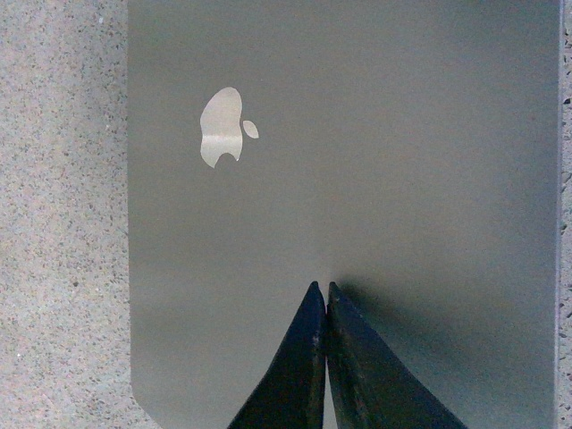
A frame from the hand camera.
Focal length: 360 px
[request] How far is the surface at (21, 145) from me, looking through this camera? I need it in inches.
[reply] 10.6in
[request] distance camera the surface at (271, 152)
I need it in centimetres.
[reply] 11.2cm
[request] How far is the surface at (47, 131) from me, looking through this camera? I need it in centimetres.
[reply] 26.0cm
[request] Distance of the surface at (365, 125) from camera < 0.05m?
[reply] no
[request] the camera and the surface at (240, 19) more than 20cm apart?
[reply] no
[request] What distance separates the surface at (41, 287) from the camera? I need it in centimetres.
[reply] 26.4cm
